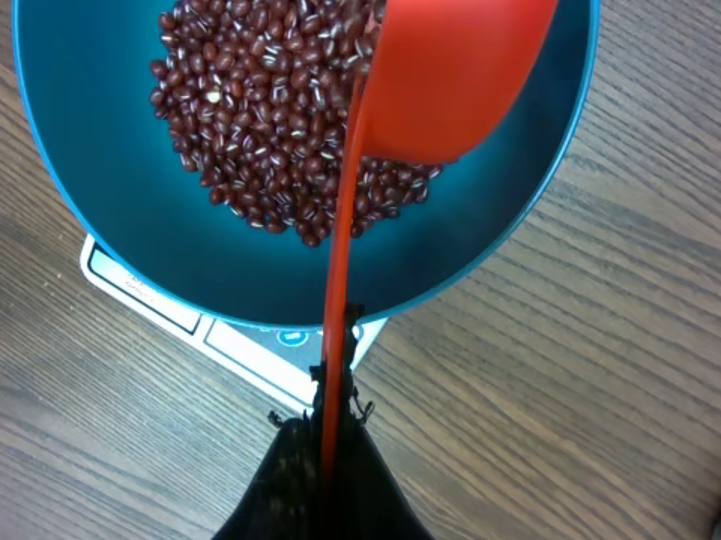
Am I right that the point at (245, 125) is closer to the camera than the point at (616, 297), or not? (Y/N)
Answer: Y
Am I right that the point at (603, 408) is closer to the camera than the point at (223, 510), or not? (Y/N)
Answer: Y
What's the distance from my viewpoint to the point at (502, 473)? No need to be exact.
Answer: Approximately 261 mm
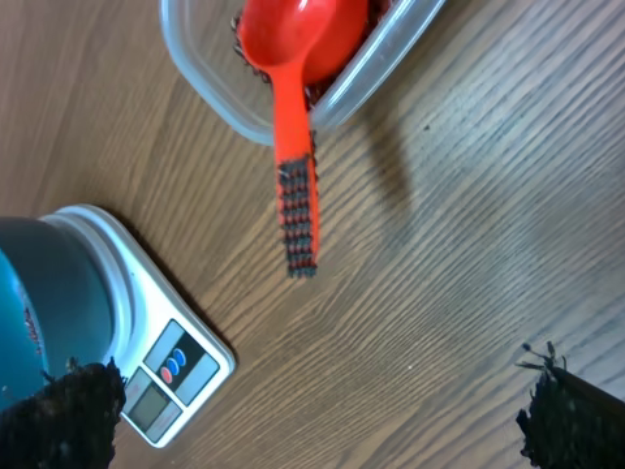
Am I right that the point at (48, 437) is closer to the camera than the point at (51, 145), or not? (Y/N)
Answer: Y
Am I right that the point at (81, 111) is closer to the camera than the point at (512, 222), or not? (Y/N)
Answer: N
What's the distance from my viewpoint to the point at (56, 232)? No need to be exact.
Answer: Approximately 335 mm
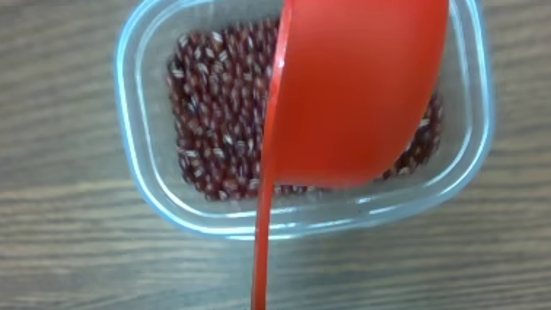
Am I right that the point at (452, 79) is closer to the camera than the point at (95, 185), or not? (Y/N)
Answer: Y
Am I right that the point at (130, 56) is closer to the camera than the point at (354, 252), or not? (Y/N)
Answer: Y
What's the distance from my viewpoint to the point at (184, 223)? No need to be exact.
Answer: Approximately 207 mm
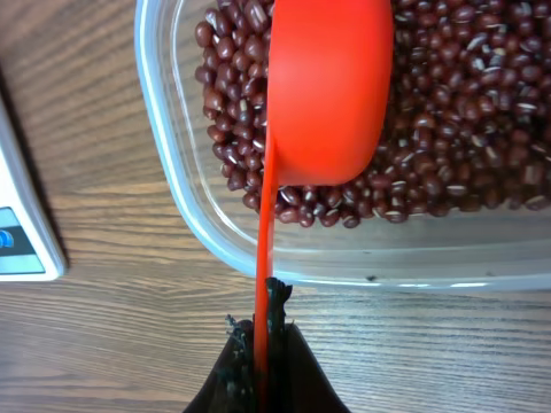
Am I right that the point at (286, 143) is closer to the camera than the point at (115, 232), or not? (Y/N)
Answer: Y
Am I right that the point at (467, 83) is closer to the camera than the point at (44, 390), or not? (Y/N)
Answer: Y
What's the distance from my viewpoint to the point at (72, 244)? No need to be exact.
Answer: Approximately 276 mm
